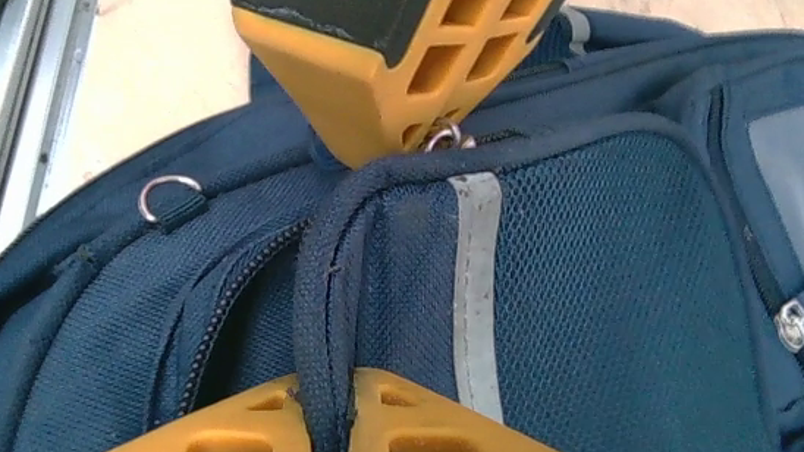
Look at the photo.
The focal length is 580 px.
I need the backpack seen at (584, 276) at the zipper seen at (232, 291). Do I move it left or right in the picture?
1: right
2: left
2

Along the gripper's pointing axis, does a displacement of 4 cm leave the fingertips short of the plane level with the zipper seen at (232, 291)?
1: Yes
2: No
2

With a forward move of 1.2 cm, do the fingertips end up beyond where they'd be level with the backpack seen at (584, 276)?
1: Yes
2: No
2

